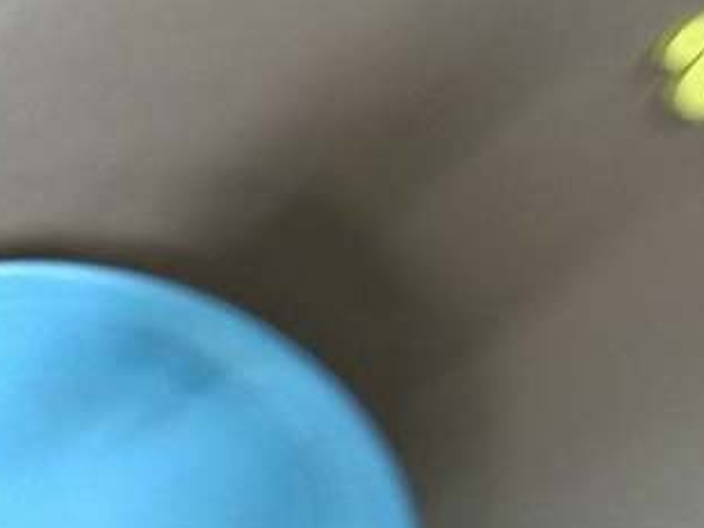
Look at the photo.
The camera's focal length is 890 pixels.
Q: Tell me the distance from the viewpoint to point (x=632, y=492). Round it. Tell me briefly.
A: The z-distance from the camera to point (x=632, y=492) is 27 centimetres.
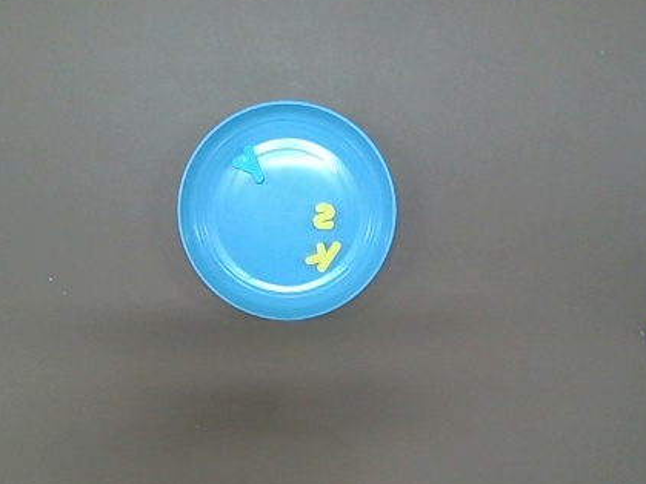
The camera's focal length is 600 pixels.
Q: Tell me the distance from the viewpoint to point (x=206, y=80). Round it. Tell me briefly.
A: The z-distance from the camera to point (x=206, y=80) is 55 centimetres.
